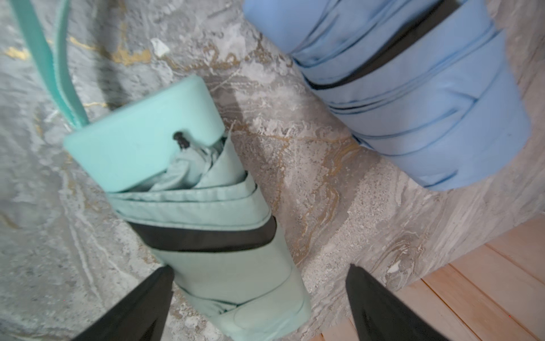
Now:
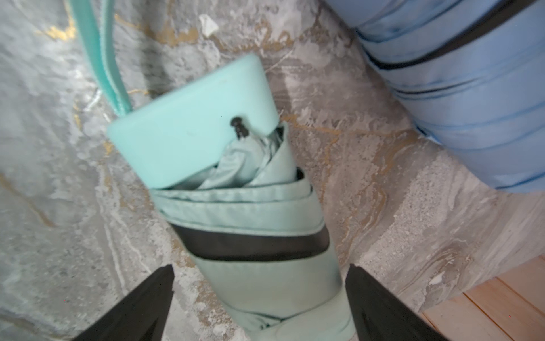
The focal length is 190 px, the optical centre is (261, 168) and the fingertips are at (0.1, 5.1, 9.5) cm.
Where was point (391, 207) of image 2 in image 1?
[344, 204]
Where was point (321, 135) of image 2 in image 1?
[273, 141]
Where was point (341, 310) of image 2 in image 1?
[293, 294]
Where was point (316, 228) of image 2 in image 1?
[258, 224]
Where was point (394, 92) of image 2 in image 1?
[327, 107]
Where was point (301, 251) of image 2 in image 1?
[246, 243]
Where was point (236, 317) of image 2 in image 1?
[196, 304]
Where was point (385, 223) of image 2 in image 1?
[340, 218]
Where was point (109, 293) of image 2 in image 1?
[78, 290]
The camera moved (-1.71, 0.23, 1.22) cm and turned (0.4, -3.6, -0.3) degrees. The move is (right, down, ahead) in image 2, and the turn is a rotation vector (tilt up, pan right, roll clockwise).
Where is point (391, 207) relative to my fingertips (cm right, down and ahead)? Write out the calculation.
Match in image 1: (344, 204)
Lens distortion: small
With the camera's turn undone = (344, 204) rotated by (-0.4, 3.6, 0.3) degrees = (359, 207)
Parallax in x = 359 − 391 = -32 px
Pixels from centre = 359 − 261 = 98 px
Depth = (focal length × move right − pixels from centre × move ahead) ÷ parallax = (190 × (-1.71) − 98 × 1.22) ÷ (-32) = (-324.9 − 119.56) ÷ (-32) = -444.46 ÷ (-32) = 13.9 cm
Right of the camera ≈ 9.5 cm
Down from the camera ≈ 2.7 cm
Offset = (right, down, depth) − fingertips = (9.5, 2.7, 13.9) − (0.1, 5.1, 9.5) = (9.4, -2.4, 4.4) cm
Is that point where the fingertips would close? no
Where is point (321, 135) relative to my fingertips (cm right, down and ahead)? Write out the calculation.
Match in image 1: (273, 141)
Lens distortion: small
With the camera's turn undone = (273, 141) rotated by (-0.4, 3.6, 0.3) degrees = (285, 142)
Parallax in x = 285 − 321 = -36 px
Pixels from centre = 285 − 261 = 24 px
Depth = (focal length × move right − pixels from centre × move ahead) ÷ parallax = (190 × (-1.71) − 24 × 1.22) ÷ (-36) = (-324.9 − 29.28) ÷ (-36) = -354.18 ÷ (-36) = 9.8 cm
Right of the camera = (x − centre x) × depth ÷ focal length = (321 − 261) × 9.8 ÷ 190 = 3.1 cm
Down from the camera = (y − centre y) × depth ÷ focal length = (135 − 168) × 9.8 ÷ 190 = -1.7 cm
Offset = (right, down, depth) − fingertips = (3.1, -1.7, 9.8) − (0.1, 5.1, 9.5) = (3.0, -6.8, 0.3) cm
Is that point where the fingertips would close? no
